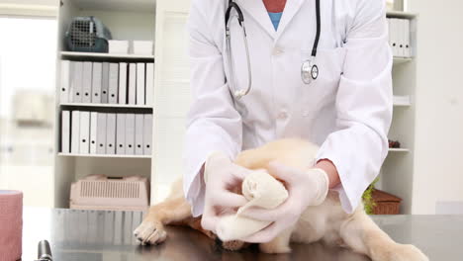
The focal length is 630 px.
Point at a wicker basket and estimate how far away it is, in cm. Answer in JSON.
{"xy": [385, 203], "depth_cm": 476.9}
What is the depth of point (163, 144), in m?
4.777
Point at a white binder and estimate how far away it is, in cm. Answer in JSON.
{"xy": [65, 131], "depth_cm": 471.5}
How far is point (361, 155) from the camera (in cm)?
256.4
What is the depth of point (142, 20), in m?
5.113
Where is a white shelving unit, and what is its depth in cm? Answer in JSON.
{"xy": [402, 124], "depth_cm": 495.8}
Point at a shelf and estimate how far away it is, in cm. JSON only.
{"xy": [103, 155], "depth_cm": 473.9}
